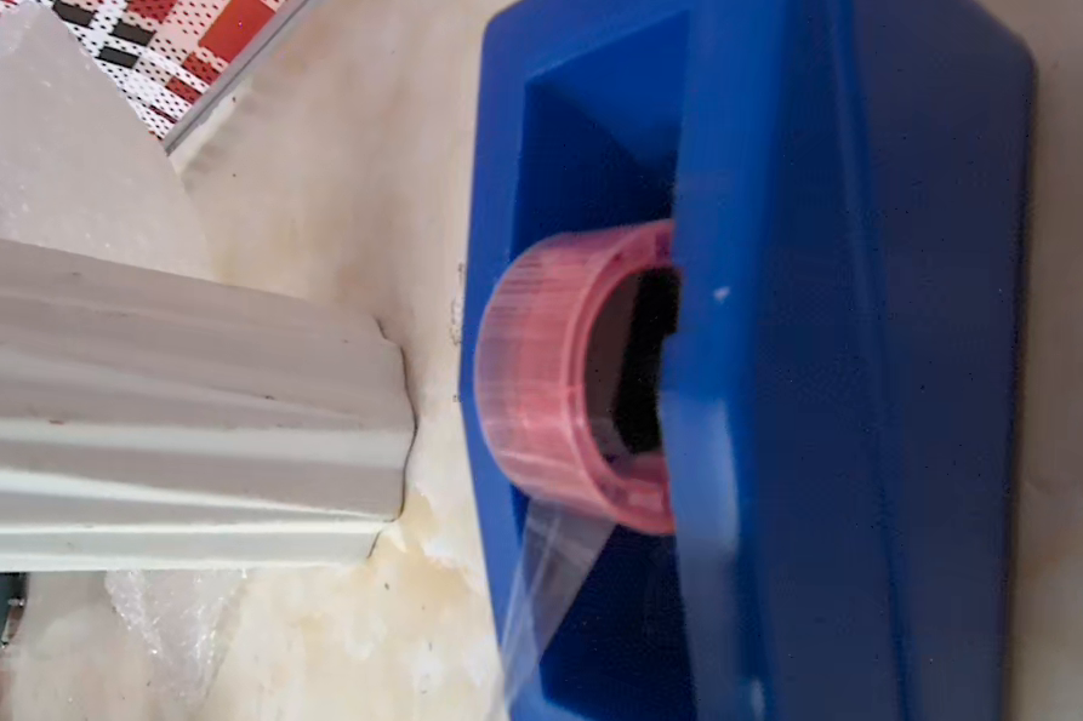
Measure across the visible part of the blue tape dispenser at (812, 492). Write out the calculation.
True size ≈ 7.5 cm
Opposite edges: (473, 476), (1012, 502)
Apparent size = √((1012 − 473)² + (502 − 476)²) = 540 px
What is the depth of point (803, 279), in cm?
8.9
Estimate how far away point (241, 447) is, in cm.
21.8
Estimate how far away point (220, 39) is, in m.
0.485
